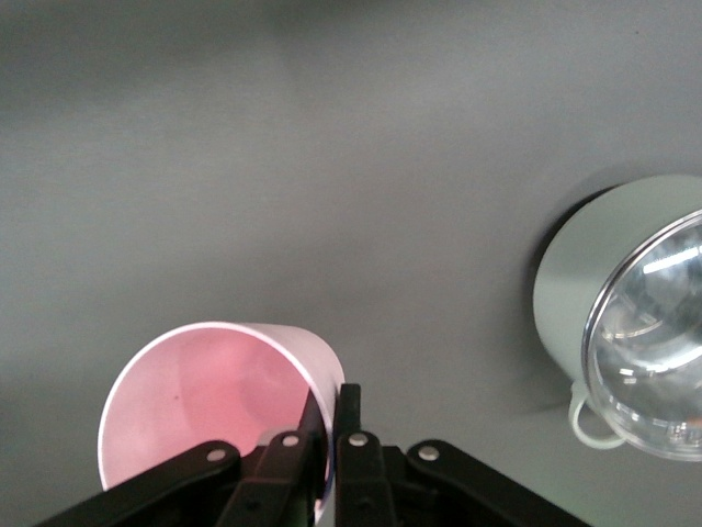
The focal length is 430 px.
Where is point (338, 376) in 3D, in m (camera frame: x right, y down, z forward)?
(-0.006, 0.045, 0.171)

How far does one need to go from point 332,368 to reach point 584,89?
0.41 m

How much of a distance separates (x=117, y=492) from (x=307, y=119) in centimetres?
38.9

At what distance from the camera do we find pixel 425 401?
0.54 meters

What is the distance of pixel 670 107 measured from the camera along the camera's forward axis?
1.396 feet

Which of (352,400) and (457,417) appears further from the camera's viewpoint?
(457,417)

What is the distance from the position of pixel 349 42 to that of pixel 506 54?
0.15 m

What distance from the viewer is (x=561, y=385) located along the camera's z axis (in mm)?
533

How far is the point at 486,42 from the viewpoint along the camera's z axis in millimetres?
407

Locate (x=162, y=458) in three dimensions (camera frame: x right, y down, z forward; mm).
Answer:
(-66, 67, 146)

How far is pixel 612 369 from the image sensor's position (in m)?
0.45

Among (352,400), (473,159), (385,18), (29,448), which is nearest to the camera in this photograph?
(352,400)

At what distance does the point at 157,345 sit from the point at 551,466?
60.1 centimetres

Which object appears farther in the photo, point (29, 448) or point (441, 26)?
point (29, 448)

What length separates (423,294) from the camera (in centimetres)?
49.2

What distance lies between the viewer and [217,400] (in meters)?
0.18

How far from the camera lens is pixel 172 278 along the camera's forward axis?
485 millimetres

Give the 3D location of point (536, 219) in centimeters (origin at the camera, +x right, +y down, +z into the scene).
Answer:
(20.0, -5.0, 46.3)

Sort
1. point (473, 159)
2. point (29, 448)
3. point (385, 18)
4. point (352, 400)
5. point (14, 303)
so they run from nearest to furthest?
point (352, 400) → point (385, 18) → point (473, 159) → point (14, 303) → point (29, 448)

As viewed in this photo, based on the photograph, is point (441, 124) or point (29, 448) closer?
point (441, 124)

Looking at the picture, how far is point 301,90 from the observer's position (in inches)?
16.55

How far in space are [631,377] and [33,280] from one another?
678mm

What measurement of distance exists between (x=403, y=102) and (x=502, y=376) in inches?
13.64
